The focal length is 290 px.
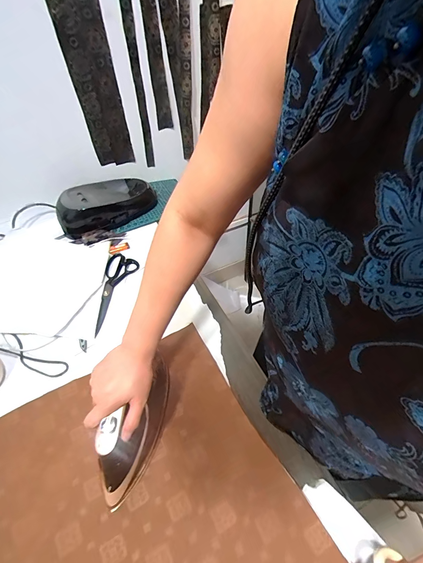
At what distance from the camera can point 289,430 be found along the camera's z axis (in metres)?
0.45

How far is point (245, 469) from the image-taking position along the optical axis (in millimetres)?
500

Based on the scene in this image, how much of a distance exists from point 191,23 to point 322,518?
114.8cm

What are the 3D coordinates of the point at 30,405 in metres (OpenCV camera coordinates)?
(-0.342, 0.234, 0.557)

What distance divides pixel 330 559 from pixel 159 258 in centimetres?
48.1

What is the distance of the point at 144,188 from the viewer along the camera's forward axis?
0.98 meters

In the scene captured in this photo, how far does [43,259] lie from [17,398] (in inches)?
15.89

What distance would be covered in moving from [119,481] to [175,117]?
0.97 metres

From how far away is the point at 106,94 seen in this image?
0.82 meters

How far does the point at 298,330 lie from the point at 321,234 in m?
0.08

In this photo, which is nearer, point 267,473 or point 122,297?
point 267,473

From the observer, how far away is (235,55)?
0.668ft

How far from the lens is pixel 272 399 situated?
45.4 centimetres

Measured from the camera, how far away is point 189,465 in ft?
1.65

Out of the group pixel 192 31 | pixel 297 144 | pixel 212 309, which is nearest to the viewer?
pixel 297 144

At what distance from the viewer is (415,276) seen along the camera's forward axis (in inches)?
5.04

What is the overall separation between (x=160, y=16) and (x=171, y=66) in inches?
4.49

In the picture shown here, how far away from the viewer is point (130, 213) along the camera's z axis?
36.51 inches

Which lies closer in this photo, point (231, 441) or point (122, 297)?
point (231, 441)

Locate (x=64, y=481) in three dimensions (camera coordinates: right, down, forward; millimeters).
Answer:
(-244, 333, 489)

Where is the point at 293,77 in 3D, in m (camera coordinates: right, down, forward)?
(0.047, -0.117, 0.169)

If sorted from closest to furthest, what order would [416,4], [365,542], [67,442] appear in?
[416,4]
[365,542]
[67,442]

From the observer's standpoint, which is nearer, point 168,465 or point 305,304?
point 305,304
